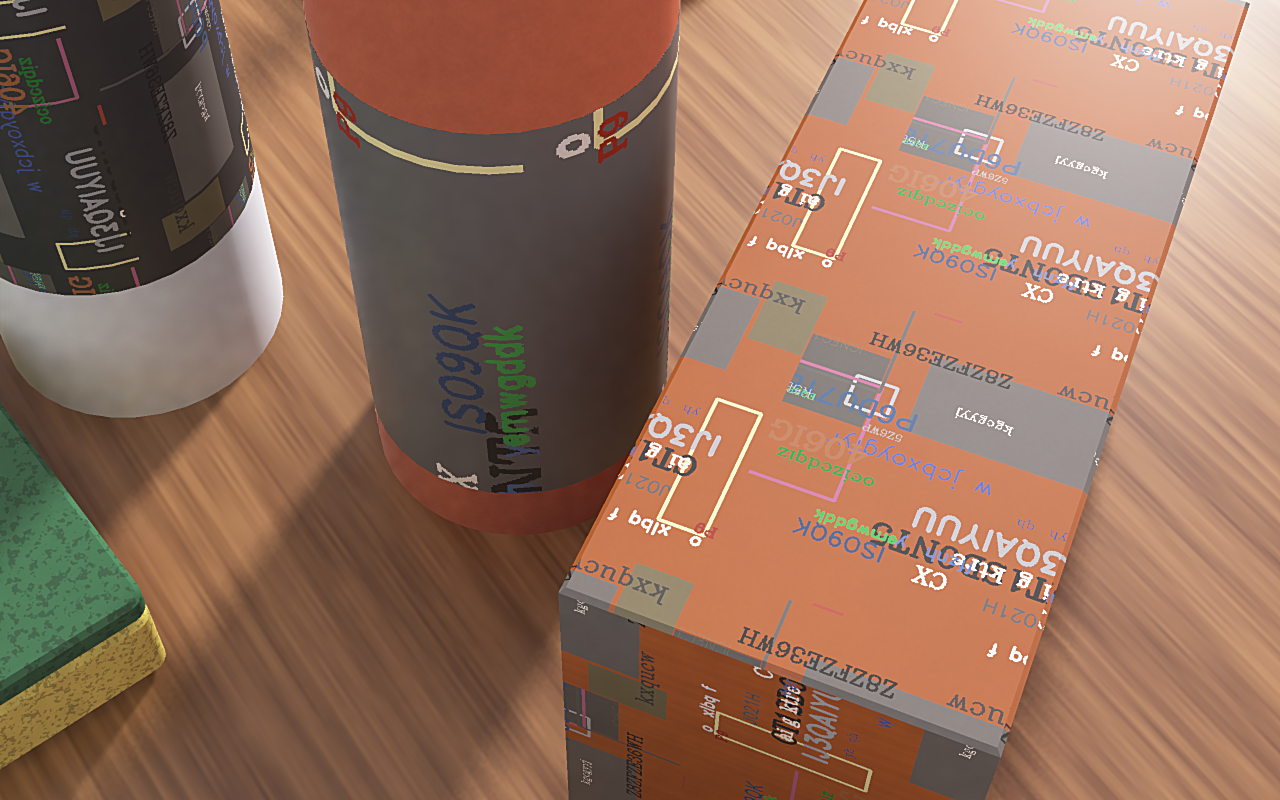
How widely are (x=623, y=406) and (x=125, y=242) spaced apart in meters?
0.098

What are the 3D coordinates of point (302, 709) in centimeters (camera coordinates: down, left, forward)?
(5.8, 6.3, 34.7)

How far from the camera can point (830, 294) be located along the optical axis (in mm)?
284

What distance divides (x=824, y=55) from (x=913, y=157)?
6.24 inches

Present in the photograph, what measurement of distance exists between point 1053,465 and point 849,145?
0.068m

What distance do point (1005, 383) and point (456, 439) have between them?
0.115 m

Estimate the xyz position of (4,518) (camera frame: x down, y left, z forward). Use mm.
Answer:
(22, 117, 341)

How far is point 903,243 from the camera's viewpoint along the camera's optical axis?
0.952 ft

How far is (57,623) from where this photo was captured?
329 millimetres

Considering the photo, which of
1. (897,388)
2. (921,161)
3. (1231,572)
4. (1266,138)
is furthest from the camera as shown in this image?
(1266,138)

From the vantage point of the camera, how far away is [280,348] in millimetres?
398

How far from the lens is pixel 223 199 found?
1.174 ft

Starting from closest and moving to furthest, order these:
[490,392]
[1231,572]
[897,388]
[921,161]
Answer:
[897,388] < [921,161] < [490,392] < [1231,572]

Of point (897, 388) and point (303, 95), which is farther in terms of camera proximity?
point (303, 95)

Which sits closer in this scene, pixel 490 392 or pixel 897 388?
pixel 897 388

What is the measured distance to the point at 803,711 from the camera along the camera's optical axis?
0.251 m

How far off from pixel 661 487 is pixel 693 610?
0.020 meters

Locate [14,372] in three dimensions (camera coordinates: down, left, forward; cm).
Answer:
(-0.6, 13.3, 39.3)

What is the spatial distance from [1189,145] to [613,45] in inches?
3.89

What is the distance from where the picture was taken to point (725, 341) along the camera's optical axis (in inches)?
10.95

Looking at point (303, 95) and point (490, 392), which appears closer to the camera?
point (490, 392)

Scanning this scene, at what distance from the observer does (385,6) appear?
0.868 feet

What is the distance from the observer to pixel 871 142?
303mm
